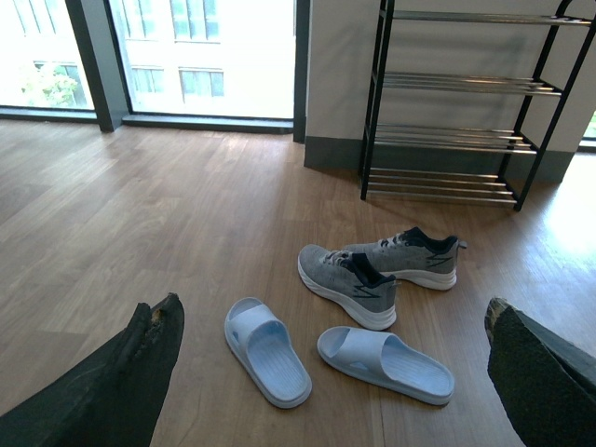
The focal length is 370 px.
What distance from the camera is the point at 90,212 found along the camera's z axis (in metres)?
1.097

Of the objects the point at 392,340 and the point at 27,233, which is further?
the point at 27,233

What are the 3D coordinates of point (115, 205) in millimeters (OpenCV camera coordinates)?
(-562, -70, 1135)

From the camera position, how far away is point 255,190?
1203mm

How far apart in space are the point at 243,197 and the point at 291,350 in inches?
24.34

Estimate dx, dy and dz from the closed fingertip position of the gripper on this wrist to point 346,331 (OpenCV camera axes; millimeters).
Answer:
(81, 171, 586)

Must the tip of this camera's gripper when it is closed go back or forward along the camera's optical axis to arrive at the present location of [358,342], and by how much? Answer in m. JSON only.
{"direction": "forward", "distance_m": 0.539}

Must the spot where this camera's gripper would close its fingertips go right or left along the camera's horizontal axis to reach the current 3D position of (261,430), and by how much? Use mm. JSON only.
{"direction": "left", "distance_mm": 66}

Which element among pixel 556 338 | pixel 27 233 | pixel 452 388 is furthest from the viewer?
pixel 27 233

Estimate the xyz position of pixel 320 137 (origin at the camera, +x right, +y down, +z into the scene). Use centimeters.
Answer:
(7.9, -31.9, 131.1)

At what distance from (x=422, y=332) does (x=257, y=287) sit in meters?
0.353

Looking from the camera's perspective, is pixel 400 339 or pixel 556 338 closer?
pixel 556 338

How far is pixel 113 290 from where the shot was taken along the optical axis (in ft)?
2.647

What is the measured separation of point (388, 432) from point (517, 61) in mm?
1087

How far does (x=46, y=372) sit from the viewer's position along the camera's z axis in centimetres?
63.3

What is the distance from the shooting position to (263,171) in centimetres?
133.0

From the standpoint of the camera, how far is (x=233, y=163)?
1.398 metres

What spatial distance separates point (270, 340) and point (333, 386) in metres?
0.137

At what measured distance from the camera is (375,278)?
2.448 feet

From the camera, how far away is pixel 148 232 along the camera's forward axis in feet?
3.299

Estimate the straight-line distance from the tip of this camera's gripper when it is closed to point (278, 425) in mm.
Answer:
551

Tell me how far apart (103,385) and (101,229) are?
107.6cm

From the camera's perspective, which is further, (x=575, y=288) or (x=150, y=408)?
(x=575, y=288)

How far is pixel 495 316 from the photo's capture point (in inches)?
3.68

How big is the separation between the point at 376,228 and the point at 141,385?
957mm

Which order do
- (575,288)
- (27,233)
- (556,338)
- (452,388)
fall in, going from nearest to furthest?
(556,338) < (452,388) < (575,288) < (27,233)

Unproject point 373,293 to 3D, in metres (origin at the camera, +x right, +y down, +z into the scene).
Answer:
(0.147, 0.128, 0.725)
